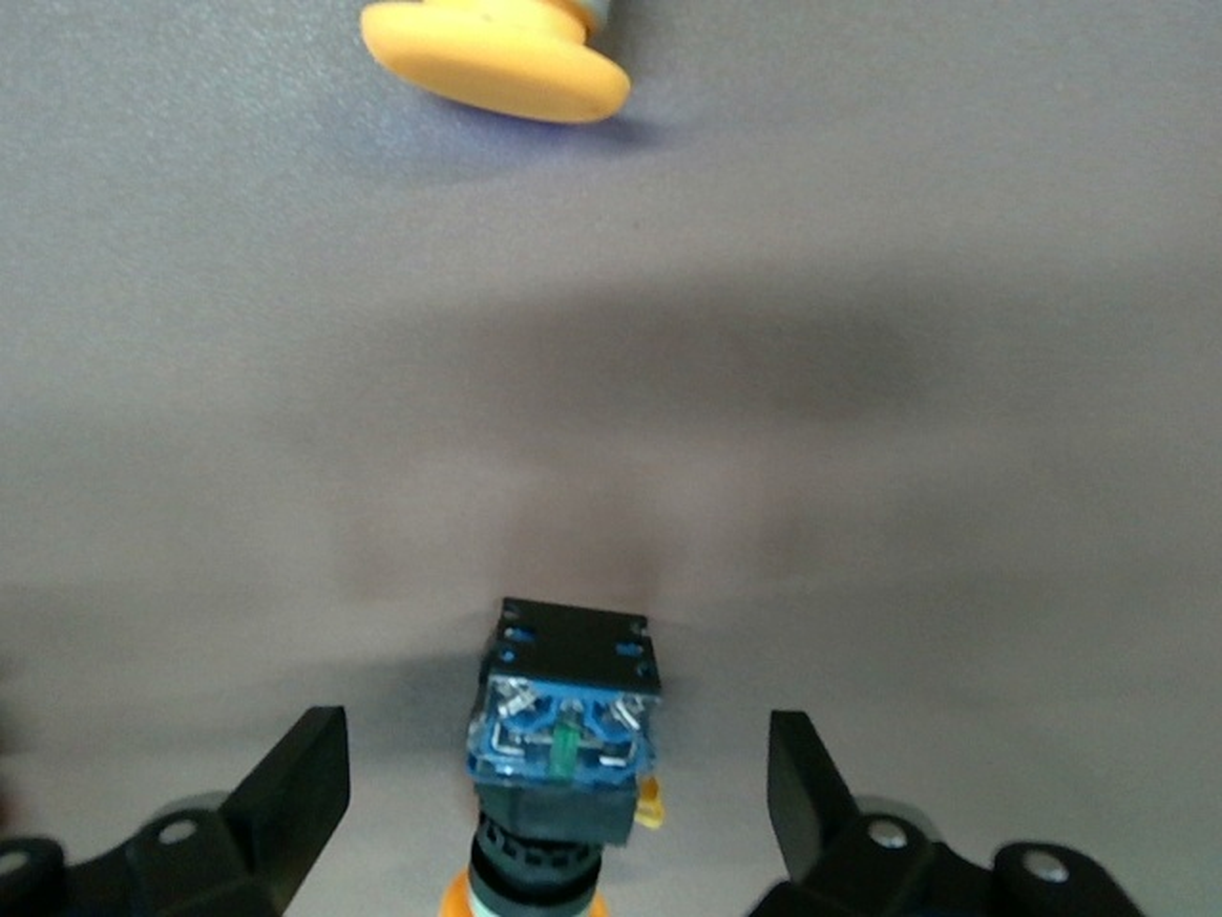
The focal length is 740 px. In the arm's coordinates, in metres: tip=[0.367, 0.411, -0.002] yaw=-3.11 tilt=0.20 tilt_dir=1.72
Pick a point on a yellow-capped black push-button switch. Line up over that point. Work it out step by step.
Yellow-capped black push-button switch: pixel (562, 765)
Spot straight below the gripper: (567, 730)
Offset right in the image: about 0.000 m
Offset up in the image: about 0.010 m (measured in the arm's xy plane; from this camera angle, the point appears below the landing spot)
Image right, in the arm's axes = (cos(yaw), sin(yaw)) = (cos(-3.11), sin(-3.11)) = (-1.000, -0.032)
Image up, in the arm's axes = (-sin(yaw), cos(yaw)) = (0.032, -1.000)
Move = offset right * image right + offset up * image up = 0.000 * (-1.000, -0.032) + 0.010 * (0.032, -1.000) = (0.000, -0.010) m
New position = tip + move = (0.367, 0.411) + (0.000, -0.010) = (0.367, 0.401) m
Length of the move = sqrt(0.000^2 + (-0.010)^2) = 0.010 m
Lined up before moving (within 0.02 m)? 0.010 < 0.02, so yes
